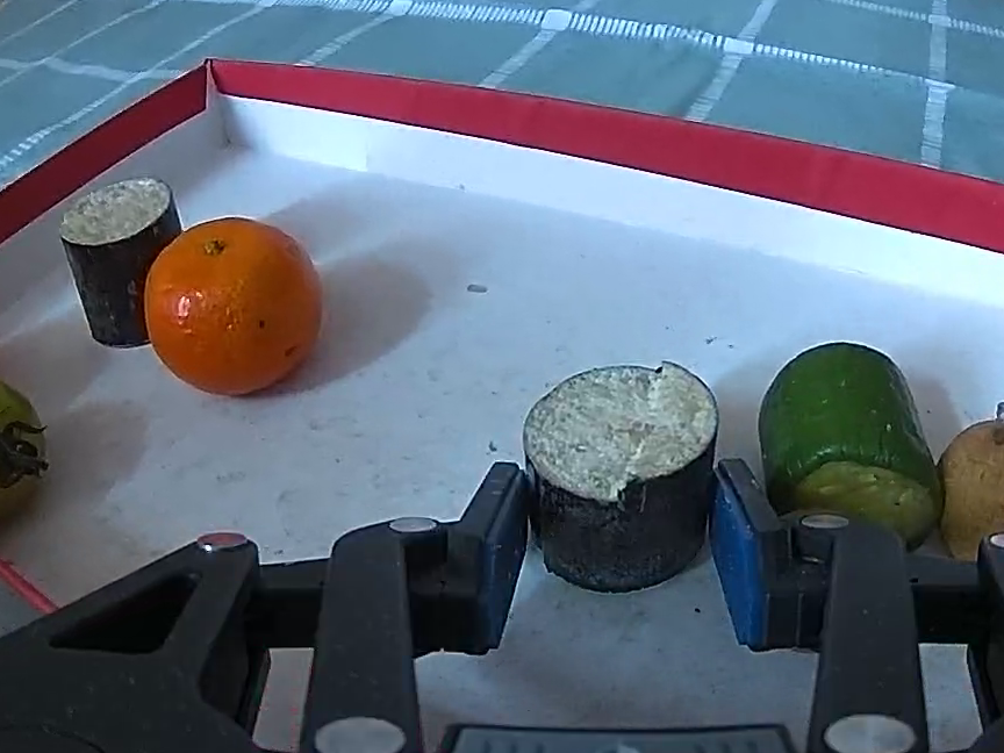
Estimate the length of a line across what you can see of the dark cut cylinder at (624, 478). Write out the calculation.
True size ≈ 2.8 cm
Edges: (534, 485), (713, 472)
Size in the image = √((713 - 534)² + (485 - 472)²) = 179 px
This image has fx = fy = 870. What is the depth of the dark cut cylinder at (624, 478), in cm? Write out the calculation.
Distance from the camera = focal length · true size / size in the image = 870 · 2.8 / 179 = 13.6 cm
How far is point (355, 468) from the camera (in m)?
0.182
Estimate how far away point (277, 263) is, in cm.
18.9
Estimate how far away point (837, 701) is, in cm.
6.2
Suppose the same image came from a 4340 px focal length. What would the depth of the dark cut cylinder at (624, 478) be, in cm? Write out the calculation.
Distance from the camera = focal length · true size / size in the image = 4340 · 2.8 / 179 = 67.9 cm
